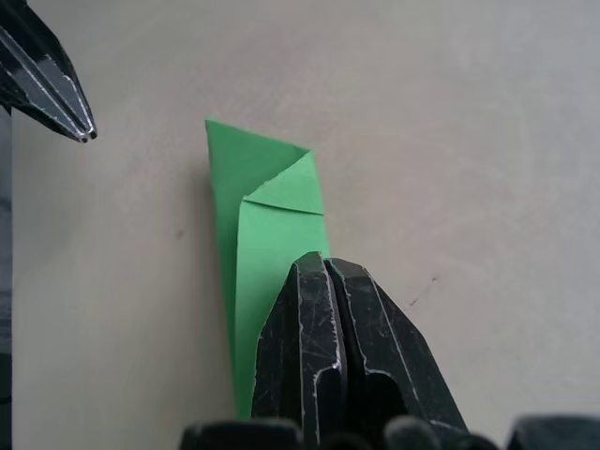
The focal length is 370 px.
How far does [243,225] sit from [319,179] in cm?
4.6

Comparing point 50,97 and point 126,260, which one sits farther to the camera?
point 126,260

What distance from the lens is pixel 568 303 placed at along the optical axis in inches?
4.14

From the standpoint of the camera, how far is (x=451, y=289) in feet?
0.388

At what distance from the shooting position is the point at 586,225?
112mm

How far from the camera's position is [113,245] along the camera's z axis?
182mm

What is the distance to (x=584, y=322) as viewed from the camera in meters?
0.102

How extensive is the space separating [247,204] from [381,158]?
59 millimetres

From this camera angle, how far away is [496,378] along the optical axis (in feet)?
0.338

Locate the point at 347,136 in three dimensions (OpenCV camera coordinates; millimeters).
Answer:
(21, -37, 159)

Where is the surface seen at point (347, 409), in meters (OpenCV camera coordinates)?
(0.008, 0.031, 0.061)

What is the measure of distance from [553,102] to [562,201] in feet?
0.129

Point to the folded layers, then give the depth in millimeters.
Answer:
[272, 211], 126 millimeters

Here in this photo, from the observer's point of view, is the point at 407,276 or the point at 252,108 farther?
the point at 252,108

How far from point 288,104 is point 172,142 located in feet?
0.221

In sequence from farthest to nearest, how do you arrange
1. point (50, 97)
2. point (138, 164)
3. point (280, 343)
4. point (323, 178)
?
point (138, 164) > point (323, 178) > point (50, 97) > point (280, 343)

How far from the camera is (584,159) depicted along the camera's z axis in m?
0.120

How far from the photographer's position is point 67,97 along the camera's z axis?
0.120 m
